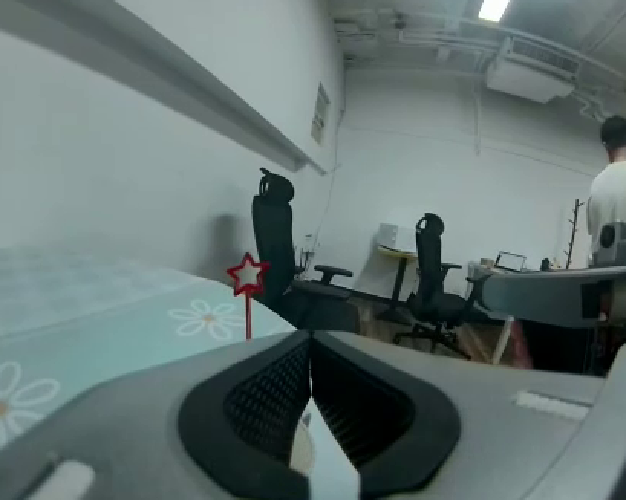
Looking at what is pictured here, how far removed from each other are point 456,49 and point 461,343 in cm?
320.5

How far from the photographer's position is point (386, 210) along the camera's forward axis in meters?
2.67

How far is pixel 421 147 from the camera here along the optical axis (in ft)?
8.11

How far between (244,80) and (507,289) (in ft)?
4.15

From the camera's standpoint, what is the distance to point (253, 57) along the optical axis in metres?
0.92

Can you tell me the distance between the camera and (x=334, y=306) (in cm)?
138.9

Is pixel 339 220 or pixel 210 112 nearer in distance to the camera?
pixel 210 112

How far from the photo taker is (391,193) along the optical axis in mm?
2629

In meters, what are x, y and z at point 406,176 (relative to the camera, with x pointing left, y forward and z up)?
(-1.123, 2.559, 0.861)

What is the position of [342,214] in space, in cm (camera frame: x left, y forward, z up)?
(-36.1, 281.9, 43.3)

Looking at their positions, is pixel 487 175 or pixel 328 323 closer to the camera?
pixel 328 323

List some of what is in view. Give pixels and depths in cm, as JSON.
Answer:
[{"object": "star", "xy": [247, 275], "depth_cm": 23.1}]

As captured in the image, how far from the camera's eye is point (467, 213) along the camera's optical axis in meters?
2.42

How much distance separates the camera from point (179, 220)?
3.334 ft

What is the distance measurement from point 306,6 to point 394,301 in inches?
116.16

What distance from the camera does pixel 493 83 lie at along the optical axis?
191.2cm

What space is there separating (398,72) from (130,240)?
11.018 feet

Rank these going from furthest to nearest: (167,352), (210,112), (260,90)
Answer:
1. (260,90)
2. (210,112)
3. (167,352)
